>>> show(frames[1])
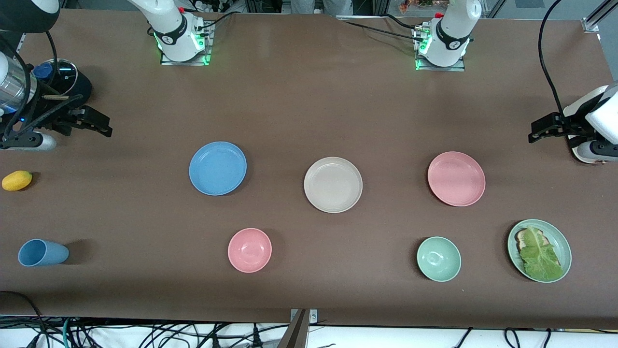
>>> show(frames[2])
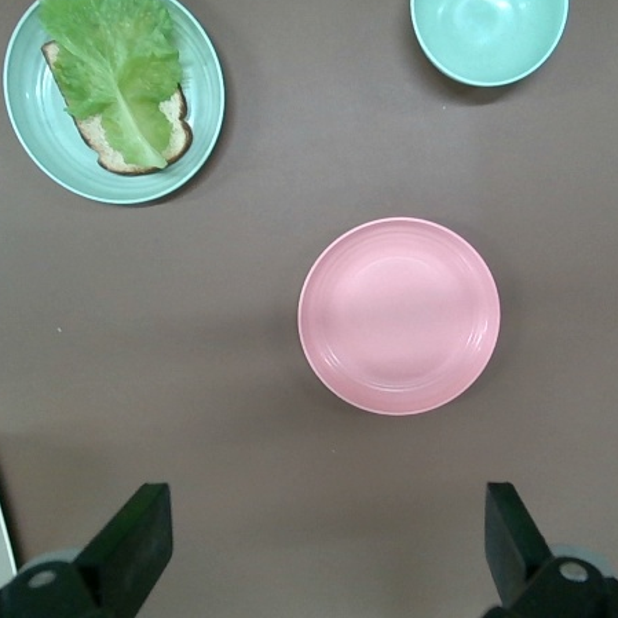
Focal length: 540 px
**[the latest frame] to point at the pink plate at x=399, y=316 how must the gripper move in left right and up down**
Right 4.6 cm and up 0.6 cm

